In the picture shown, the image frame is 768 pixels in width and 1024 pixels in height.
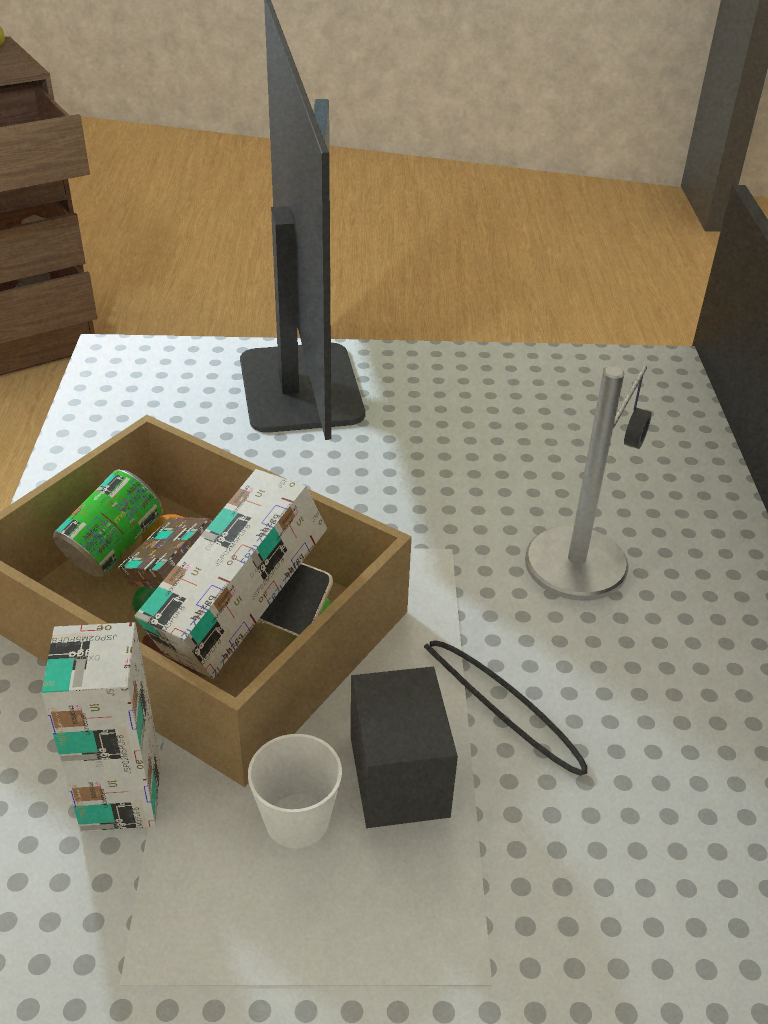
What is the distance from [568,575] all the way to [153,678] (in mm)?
522

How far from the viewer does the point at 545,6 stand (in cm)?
363.0

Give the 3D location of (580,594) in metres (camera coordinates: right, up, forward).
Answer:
(0.236, -0.099, 1.266)

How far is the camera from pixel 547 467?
58.04 inches

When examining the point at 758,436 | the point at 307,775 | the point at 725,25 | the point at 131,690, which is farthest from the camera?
the point at 725,25

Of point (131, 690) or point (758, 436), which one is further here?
point (758, 436)

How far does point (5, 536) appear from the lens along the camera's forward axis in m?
1.193

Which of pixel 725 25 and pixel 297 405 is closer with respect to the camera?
pixel 297 405

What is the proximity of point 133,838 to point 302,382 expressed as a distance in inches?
31.09

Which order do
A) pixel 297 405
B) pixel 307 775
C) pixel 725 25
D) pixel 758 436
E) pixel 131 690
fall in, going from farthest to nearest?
pixel 725 25, pixel 297 405, pixel 758 436, pixel 307 775, pixel 131 690

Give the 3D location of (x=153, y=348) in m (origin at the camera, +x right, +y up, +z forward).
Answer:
(-0.368, 0.261, 1.685)

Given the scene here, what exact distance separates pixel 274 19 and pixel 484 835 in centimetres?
109.2

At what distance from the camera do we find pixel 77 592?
1.257 meters

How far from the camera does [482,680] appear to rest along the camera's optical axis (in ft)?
3.853

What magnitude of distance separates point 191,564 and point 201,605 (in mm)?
58

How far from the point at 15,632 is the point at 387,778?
474 millimetres

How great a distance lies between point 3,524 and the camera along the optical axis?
1.183 m

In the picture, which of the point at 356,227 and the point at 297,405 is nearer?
the point at 297,405

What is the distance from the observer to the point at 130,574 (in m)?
1.148

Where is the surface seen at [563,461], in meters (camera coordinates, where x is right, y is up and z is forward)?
(0.253, 0.071, 1.486)

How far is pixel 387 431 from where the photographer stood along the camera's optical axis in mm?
1530

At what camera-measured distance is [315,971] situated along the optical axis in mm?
916

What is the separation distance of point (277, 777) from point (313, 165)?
25.64 inches
